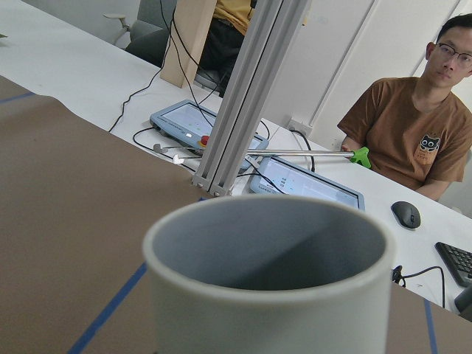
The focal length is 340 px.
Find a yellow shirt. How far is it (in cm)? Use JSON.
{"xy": [237, 11], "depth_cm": 144.3}
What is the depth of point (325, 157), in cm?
115.7
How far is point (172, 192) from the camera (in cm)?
55.8
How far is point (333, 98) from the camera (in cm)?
233.0
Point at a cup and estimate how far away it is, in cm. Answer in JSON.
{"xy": [256, 274], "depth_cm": 15.9}
